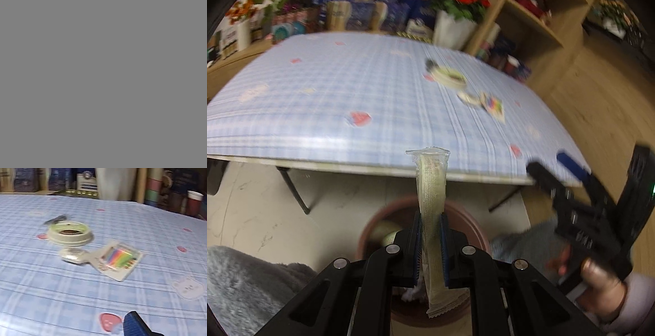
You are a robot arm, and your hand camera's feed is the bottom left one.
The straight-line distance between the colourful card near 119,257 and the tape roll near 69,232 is 10.3 centimeters.
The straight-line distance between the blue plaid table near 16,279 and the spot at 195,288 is 27.2 centimeters.
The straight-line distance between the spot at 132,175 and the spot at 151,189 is 9.0 centimeters.
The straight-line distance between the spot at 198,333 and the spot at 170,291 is 7.8 centimeters.
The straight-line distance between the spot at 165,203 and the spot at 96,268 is 61.7 centimeters.
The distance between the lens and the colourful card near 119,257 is 31.5 centimeters.
